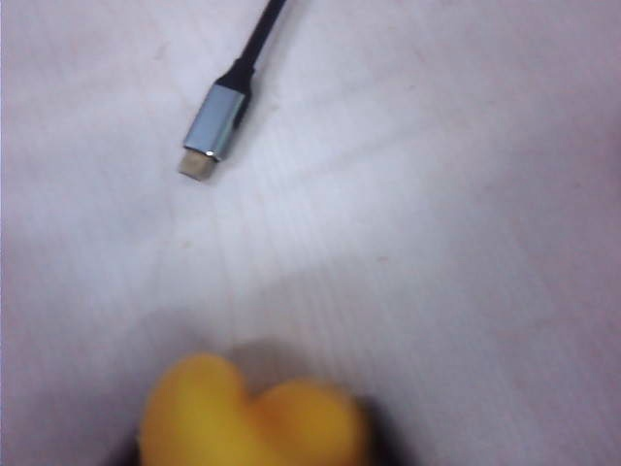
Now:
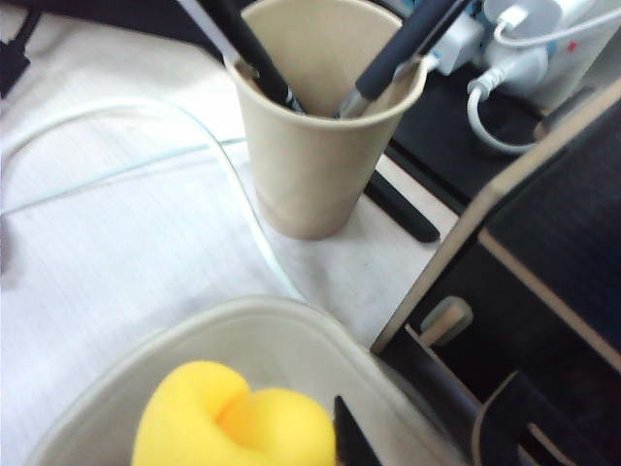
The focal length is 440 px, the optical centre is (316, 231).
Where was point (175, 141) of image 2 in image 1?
out of view
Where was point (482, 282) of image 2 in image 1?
out of view
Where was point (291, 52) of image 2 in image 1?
out of view
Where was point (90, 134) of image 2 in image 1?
out of view
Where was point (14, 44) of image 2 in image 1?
out of view
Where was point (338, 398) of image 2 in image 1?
on the gripper
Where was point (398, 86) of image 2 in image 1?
out of view
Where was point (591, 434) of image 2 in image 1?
out of view
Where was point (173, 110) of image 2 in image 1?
out of view
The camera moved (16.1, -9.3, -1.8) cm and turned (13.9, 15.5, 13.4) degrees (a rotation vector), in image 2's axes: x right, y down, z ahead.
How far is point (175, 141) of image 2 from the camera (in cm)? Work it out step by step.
Match in image 1: out of view, so can't triangulate
Depth ≈ 25.7 cm
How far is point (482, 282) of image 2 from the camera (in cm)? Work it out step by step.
Match in image 1: out of view, so can't triangulate
Depth ≈ 11.7 cm
